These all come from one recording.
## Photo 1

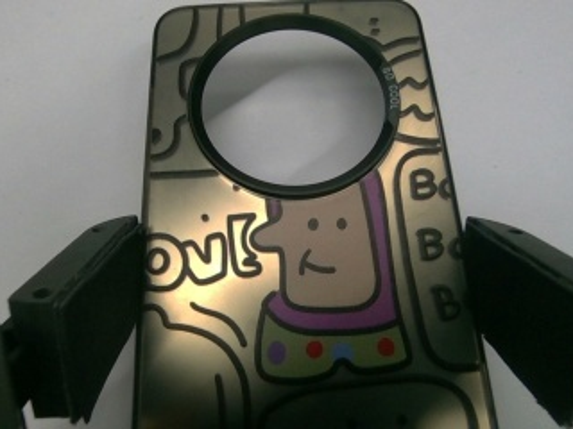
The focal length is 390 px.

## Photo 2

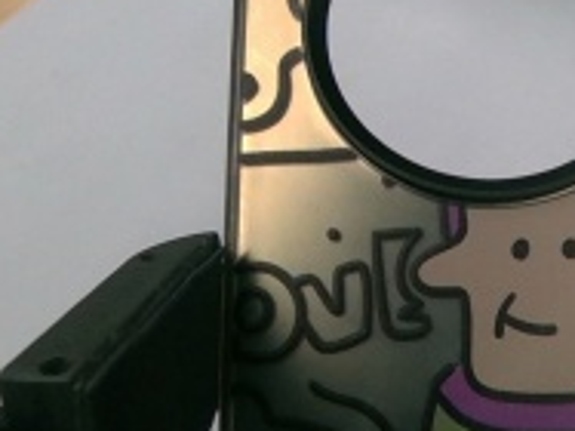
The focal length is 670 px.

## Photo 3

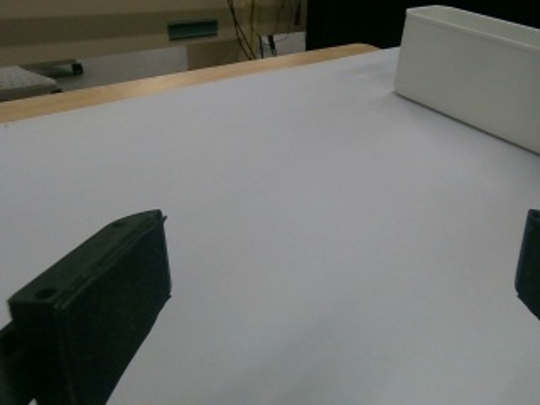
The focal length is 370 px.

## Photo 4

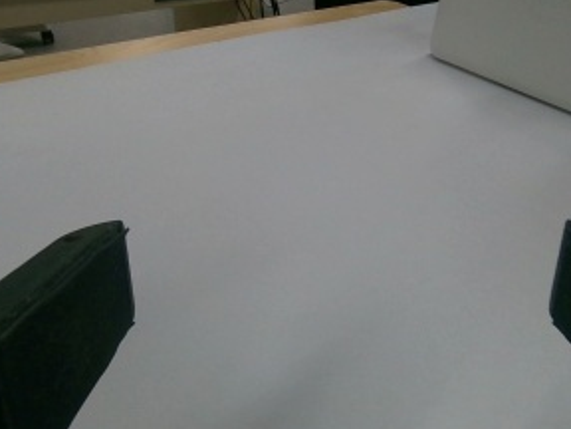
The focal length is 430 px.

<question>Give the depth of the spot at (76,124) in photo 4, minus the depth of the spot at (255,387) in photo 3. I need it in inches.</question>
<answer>5.1</answer>
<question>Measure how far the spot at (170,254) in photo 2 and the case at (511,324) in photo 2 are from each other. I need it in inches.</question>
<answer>1.7</answer>
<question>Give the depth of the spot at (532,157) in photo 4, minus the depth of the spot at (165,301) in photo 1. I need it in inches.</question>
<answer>8.8</answer>
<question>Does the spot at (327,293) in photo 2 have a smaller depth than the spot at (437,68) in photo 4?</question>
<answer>yes</answer>
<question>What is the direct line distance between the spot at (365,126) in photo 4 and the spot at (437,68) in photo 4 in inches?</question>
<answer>6.1</answer>
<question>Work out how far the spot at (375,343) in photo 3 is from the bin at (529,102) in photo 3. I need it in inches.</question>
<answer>11.7</answer>
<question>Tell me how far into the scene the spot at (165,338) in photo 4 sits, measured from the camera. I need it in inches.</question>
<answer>6.9</answer>
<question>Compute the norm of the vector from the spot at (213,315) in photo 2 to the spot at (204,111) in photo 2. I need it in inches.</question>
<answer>9.1</answer>
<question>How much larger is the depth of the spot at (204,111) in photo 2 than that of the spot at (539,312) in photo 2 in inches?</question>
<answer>9.0</answer>
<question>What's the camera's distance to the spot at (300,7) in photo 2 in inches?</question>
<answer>3.8</answer>
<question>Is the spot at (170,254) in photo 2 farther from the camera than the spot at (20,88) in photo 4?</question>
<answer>no</answer>
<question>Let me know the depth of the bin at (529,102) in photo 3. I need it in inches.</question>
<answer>12.9</answer>
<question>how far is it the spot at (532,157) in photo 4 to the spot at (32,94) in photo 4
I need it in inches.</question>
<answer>14.6</answer>
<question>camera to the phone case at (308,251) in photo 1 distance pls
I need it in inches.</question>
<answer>3.3</answer>
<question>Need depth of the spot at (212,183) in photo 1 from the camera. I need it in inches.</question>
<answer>3.4</answer>
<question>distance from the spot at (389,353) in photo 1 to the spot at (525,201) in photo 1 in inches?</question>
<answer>2.6</answer>
